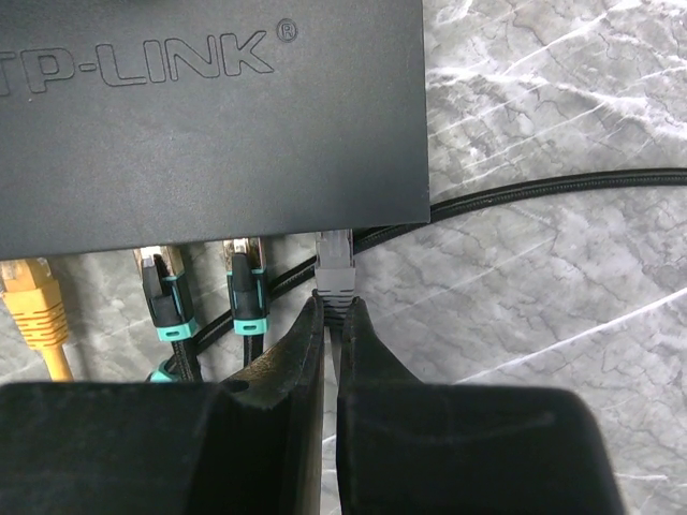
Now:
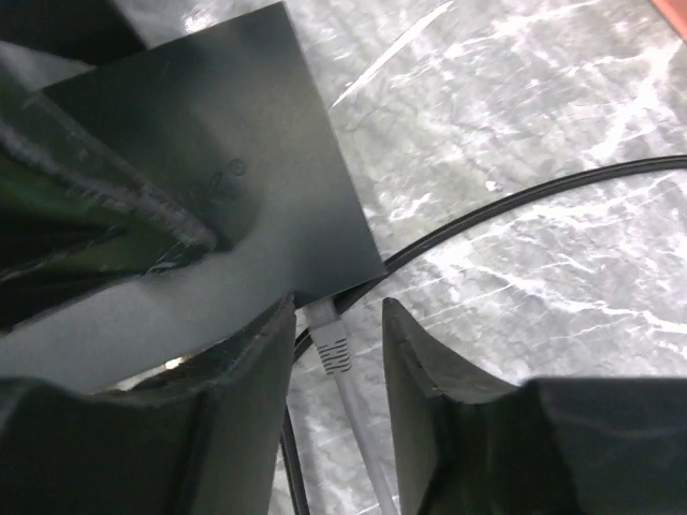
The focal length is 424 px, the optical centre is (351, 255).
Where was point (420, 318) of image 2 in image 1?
[480, 158]
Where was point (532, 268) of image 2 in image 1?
[631, 80]
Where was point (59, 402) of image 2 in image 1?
on the gripper
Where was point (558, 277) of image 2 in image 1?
[668, 90]
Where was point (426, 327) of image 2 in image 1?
[489, 171]
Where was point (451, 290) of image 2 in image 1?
[520, 118]
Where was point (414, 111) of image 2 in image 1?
out of view
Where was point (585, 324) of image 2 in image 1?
out of view
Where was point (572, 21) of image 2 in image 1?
out of view
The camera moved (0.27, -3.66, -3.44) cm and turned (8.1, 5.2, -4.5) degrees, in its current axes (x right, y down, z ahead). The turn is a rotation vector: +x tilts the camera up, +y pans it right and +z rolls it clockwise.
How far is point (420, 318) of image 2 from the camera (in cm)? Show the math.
Same point in image 1: (480, 158)
Lens distortion: small
Corrected for the turn = (480, 158) rotated by (-8.1, -5.2, 4.5) degrees = (441, 229)
Disparity in y = 229 - 318 = -89 px
Pixels from centre = 229 - 255 = -26 px
Depth = (focal length · move down - pixels from centre · move ahead) / disparity = (424 · (-3.66) - (-26) · (-3.44)) / (-89) = (-1551.84 - 89.44) / (-89) = -1641.28 / (-89) = 18.4 cm
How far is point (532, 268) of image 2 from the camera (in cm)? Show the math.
Same point in image 1: (631, 80)
Lens distortion: small
Corrected for the turn = (631, 80) rotated by (-8.1, -5.2, 4.5) degrees = (578, 172)
Disparity in y = 172 - 268 = -96 px
Pixels from centre = 172 - 255 = -83 px
Depth = (focal length · move down - pixels from centre · move ahead) / disparity = (424 · (-3.66) - (-83) · (-3.44)) / (-96) = (-1551.84 - 285.52) / (-96) = -1837.36 / (-96) = 19.1 cm
